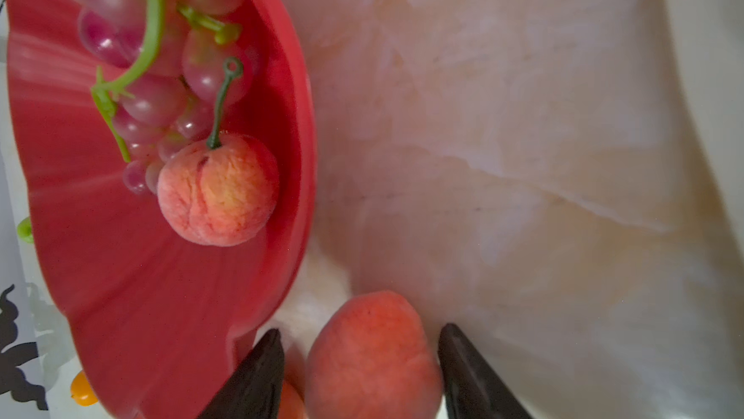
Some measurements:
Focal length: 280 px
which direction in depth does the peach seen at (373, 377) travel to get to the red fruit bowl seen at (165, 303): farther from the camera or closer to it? farther
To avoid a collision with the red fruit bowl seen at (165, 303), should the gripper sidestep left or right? right
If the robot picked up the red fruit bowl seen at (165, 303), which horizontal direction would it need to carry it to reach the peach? right
